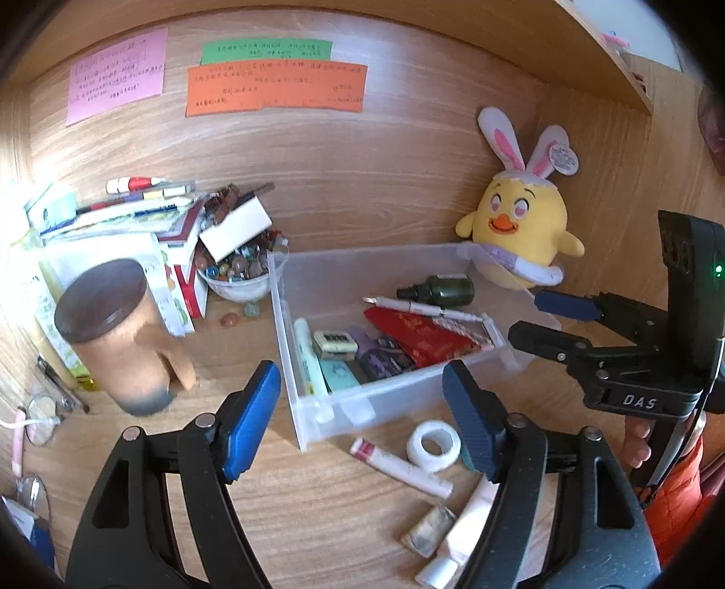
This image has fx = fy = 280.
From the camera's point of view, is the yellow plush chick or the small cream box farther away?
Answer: the yellow plush chick
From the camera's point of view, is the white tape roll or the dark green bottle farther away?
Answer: the dark green bottle
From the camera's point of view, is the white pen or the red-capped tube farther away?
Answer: the white pen
